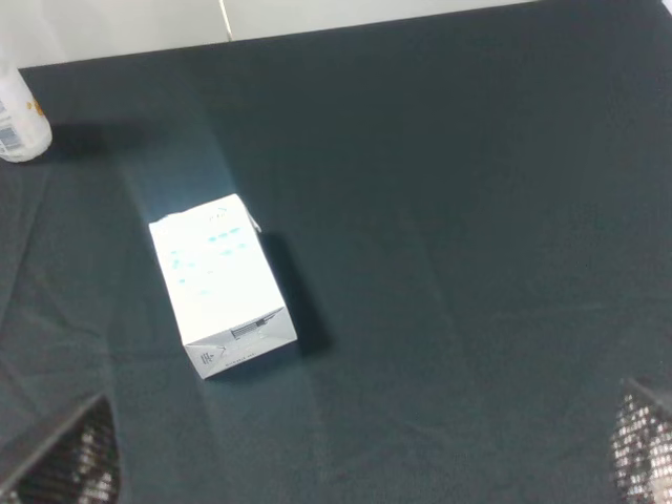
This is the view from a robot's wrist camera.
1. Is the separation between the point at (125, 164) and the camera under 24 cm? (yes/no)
No.
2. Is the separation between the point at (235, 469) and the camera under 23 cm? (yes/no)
No.
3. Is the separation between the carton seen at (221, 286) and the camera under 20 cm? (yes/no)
No.
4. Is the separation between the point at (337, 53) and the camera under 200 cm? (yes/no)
Yes.
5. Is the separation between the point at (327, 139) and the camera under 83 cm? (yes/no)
Yes.
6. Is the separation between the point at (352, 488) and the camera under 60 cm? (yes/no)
Yes.
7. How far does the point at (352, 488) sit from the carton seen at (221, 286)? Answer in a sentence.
They're about 13.9 cm apart.
